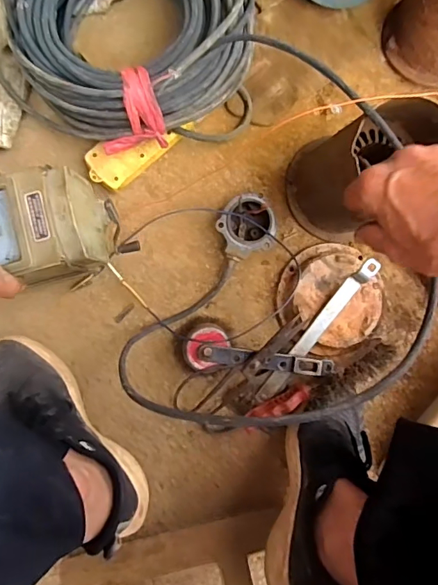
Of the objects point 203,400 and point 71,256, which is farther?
point 203,400

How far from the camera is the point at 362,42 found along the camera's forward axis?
2.130 ft

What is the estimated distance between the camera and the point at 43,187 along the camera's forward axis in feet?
1.524

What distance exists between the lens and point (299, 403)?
61.2cm

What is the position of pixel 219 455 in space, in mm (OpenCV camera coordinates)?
(1, 217, 643)

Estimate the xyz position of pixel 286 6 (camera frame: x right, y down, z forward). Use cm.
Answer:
(9.5, -40.1, 63.0)

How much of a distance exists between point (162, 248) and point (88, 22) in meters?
0.323

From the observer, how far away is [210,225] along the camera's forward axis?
2.076ft

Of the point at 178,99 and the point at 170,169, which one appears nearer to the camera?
the point at 178,99

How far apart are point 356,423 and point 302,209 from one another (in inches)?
11.58

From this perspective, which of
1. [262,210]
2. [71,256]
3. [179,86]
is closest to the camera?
[71,256]

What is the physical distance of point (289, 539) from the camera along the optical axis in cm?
56.5

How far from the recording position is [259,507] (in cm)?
65.4

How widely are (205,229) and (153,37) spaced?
27.7cm

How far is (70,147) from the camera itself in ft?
1.981

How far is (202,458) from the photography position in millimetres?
637

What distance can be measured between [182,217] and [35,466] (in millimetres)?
340

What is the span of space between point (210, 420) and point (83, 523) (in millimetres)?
199

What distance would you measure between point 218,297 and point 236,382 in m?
0.119

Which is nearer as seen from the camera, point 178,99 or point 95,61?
point 178,99

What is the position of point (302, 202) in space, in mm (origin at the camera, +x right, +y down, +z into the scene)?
(115, -124, 637)

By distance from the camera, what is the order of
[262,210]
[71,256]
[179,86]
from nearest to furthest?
[71,256] → [179,86] → [262,210]

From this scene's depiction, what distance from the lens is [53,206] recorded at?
18.19 inches
